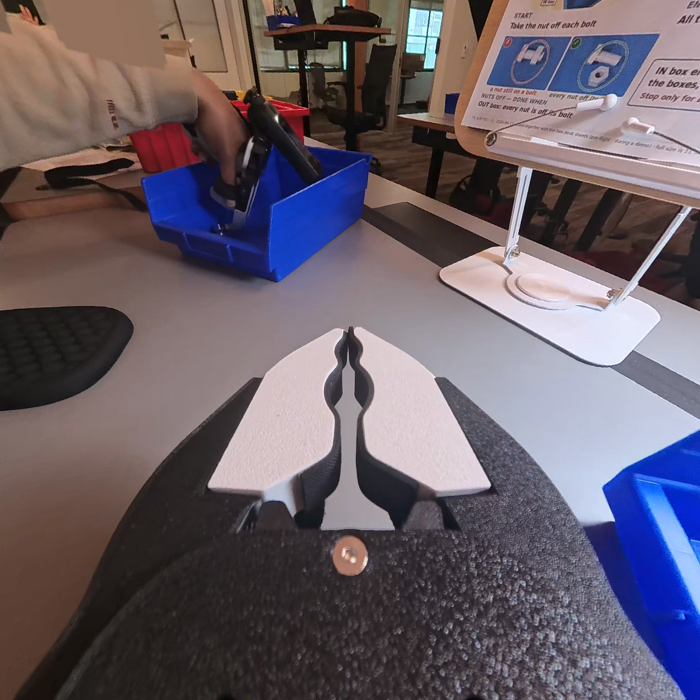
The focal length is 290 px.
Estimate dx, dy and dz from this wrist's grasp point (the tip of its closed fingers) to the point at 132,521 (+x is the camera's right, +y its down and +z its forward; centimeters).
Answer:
(-4.3, 4.2, -8.6)

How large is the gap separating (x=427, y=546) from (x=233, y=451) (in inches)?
1.87

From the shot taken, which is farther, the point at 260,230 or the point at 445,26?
the point at 445,26

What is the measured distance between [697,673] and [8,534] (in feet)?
1.19

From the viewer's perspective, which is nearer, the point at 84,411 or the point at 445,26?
the point at 84,411

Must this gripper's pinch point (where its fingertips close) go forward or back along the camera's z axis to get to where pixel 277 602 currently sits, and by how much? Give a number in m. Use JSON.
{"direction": "back", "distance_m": 0.100}

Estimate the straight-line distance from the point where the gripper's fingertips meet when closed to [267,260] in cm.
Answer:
25.6

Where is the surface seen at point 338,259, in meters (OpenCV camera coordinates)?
(-0.017, -0.137, 0.446)

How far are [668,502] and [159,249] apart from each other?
615mm

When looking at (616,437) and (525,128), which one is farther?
(525,128)

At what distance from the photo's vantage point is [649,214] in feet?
8.55

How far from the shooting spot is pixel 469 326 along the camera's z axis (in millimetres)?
335

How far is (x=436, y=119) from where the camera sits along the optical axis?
1866mm

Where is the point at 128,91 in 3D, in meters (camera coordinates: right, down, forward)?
(-0.229, -0.268, 0.305)

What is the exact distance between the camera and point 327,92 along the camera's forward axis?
15.944 feet

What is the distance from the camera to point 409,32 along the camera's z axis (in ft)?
15.60

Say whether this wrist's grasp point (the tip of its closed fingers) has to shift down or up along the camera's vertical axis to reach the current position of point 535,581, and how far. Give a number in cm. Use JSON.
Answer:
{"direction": "down", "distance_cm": 4.5}

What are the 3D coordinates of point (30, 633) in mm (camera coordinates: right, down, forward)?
(-166, 147, 153)

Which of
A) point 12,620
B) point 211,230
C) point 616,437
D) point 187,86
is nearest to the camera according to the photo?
point 12,620

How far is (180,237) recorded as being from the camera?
1.297ft

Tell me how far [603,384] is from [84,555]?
1.383 feet

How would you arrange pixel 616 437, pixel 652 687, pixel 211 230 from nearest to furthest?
pixel 652 687 < pixel 616 437 < pixel 211 230

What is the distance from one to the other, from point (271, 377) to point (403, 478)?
5.2cm

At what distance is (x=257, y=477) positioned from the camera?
0.217 ft

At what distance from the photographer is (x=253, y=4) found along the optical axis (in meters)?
4.51

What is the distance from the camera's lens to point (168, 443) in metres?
0.23

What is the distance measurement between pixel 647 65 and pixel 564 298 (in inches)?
8.16
